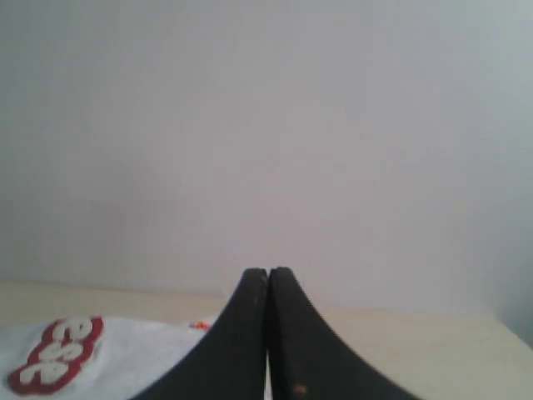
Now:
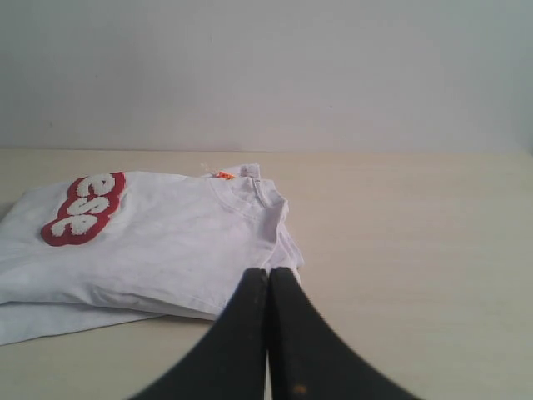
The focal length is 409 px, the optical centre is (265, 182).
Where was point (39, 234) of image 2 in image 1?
[6, 380]
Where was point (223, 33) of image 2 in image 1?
[217, 190]
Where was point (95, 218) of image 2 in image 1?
[66, 366]
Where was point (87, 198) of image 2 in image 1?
[61, 343]
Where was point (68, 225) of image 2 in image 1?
[38, 372]
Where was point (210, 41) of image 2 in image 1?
[204, 196]
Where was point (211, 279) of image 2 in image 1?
out of view
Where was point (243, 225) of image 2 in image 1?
hidden
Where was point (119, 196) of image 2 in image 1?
[94, 343]
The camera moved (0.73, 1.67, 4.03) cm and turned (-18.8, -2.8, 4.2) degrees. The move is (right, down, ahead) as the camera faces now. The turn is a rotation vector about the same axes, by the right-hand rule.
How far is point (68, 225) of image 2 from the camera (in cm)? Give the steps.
Match in image 1: (38, 372)
Lens distortion: small
Corrected for the turn = (38, 372) rotated by (18.8, 2.8, -4.2) degrees = (91, 237)
Disparity in x = 91 − 68 = 23 px
Pixels from centre = 91 − 265 = -174 px
Depth = (focal length × move right − pixels from centre × move ahead) ÷ disparity = (409 × 0.73 − (-174) × 4.03) ÷ 23 = (298.57 − (-701.22)) ÷ 23 = 999.79 ÷ 23 = 43.5 cm
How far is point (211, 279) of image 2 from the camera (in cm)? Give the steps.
Match in image 1: out of view, so can't triangulate
Depth by eye ≈ 41.3 cm
